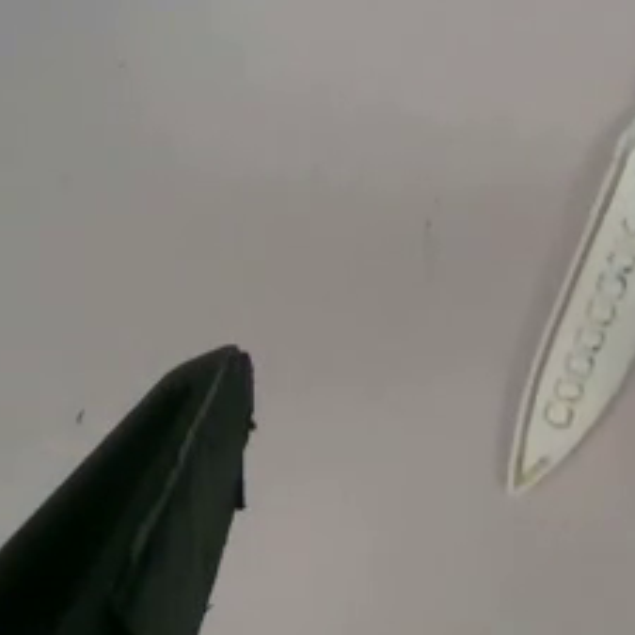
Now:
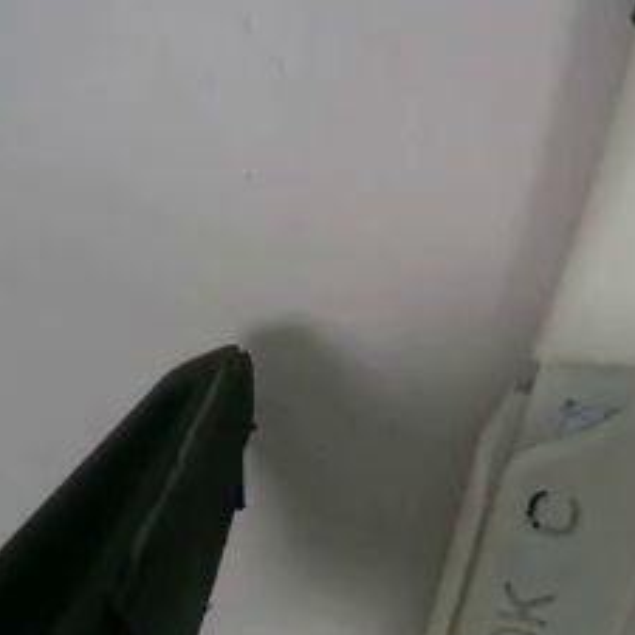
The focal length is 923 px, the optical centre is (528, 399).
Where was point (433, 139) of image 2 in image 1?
out of view
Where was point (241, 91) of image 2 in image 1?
out of view
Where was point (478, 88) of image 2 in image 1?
out of view
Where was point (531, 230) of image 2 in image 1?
out of view
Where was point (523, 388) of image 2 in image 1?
out of view
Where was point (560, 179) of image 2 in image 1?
out of view
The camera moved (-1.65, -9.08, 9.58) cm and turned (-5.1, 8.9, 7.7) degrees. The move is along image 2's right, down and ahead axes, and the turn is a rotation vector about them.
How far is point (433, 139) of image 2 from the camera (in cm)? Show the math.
In image 1: out of view, so can't triangulate
Depth: about 14.2 cm
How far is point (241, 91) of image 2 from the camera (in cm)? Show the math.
In image 1: out of view, so can't triangulate
Depth: about 14.1 cm
